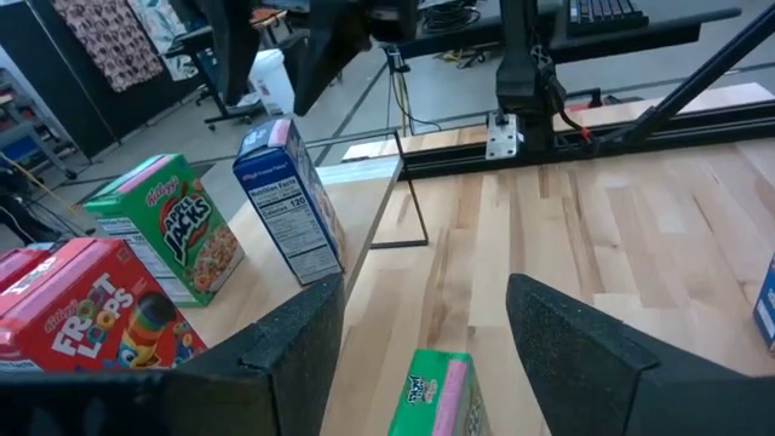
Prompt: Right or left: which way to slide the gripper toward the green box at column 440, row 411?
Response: Easy: right.

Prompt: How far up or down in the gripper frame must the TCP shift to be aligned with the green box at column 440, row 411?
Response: Target offset 0.137 m down.

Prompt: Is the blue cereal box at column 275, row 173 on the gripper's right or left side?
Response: Going by the photo, left.

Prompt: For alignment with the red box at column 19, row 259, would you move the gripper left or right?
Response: Confirmed: left.

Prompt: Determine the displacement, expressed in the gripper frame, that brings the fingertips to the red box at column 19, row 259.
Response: The gripper should go 0.239 m left, 0.048 m down and 0.119 m forward.

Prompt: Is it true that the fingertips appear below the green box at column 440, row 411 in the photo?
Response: No.

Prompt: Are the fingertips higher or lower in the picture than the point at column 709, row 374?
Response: The fingertips are higher in the picture.

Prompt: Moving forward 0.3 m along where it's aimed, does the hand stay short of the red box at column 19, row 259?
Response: no

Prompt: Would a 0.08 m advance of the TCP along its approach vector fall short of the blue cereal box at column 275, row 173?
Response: yes

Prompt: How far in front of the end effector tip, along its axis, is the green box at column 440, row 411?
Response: Looks like 0.090 m.

